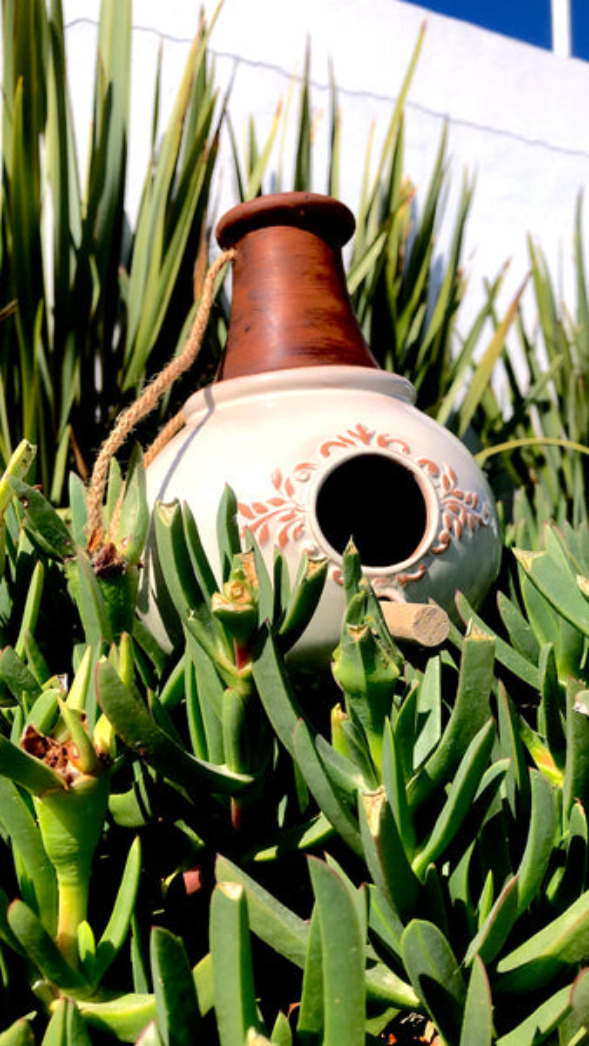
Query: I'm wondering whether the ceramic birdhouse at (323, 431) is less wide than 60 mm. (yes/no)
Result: no
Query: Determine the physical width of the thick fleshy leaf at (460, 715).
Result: about 11 mm
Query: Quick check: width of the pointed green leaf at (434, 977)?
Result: about 15 mm
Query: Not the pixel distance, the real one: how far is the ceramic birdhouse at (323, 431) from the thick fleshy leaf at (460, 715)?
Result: about 236 mm
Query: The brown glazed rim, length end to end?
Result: about 73 mm
